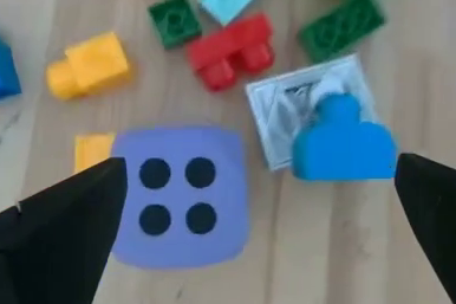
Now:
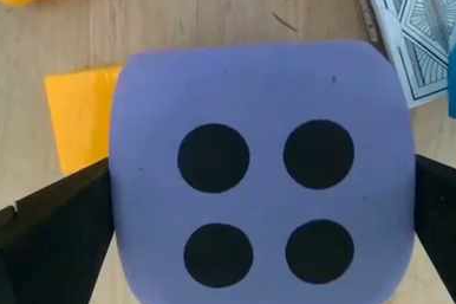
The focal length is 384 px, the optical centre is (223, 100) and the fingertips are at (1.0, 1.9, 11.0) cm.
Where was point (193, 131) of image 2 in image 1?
[146, 161]
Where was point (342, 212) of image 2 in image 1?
[211, 199]
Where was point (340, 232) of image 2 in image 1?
[210, 208]
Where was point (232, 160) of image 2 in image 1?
[163, 175]
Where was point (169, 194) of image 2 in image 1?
[133, 189]
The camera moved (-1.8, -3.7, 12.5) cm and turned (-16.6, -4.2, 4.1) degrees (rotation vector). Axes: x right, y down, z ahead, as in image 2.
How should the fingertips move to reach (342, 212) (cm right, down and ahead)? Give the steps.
Same point in image 1: (211, 199)
Lens distortion: small
Corrected for the turn = (211, 199) rotated by (16.6, 4.2, -4.1) degrees = (242, 85)
Disparity in y = 85 - 212 = -127 px
Pixels from centre = 85 - 100 = -15 px
Depth = (focal length * move down - pixels from centre * move ahead) / disparity = (384 * (-3.7) - (-15) * 12.5) / (-127) = (-1420.8 - (-187.5)) / (-127) = -1233.3 / (-127) = 9.7 cm
Right of the camera = (x - centre x) * depth / focal length = (342 - 223) * 9.7 / 384 = 3.0 cm
Down from the camera = (y - centre y) * depth / focal length = (212 - 100) * 9.7 / 384 = 2.8 cm
From the fingertips = (right, down, depth) - fingertips = (3.0, 2.8, 9.7) - (1.0, 1.9, 11.0) = (2.0, 0.9, -1.3) cm
Between the fingers? yes
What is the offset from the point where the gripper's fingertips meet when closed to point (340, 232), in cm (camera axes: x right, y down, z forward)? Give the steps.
Same point in image 1: (210, 208)
Lens distortion: small
Corrected for the turn = (210, 208) rotated by (16.6, 4.2, -4.1) degrees = (242, 94)
Disparity in y = 94 - 232 = -138 px
Pixels from centre = 94 - 100 = -6 px
Depth = (focal length * move down - pixels from centre * move ahead) / disparity = (384 * (-3.7) - (-6) * 12.5) / (-138) = (-1420.8 - (-75)) / (-138) = -1345.8 / (-138) = 9.8 cm
Right of the camera = (x - centre x) * depth / focal length = (340 - 223) * 9.8 / 384 = 3.0 cm
Down from the camera = (y - centre y) * depth / focal length = (232 - 100) * 9.8 / 384 = 3.4 cm
From the fingertips = (right, down, depth) - fingertips = (3.0, 3.4, 9.8) - (1.0, 1.9, 11.0) = (2.0, 1.5, -1.2) cm
Between the fingers? yes
